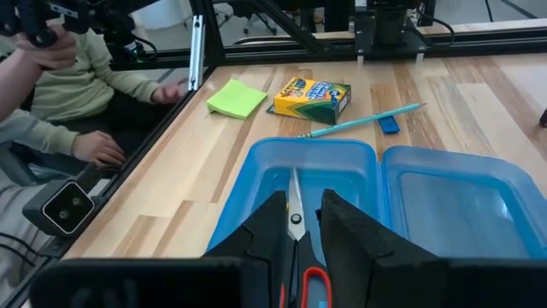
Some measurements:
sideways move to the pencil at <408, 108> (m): right by 0.18
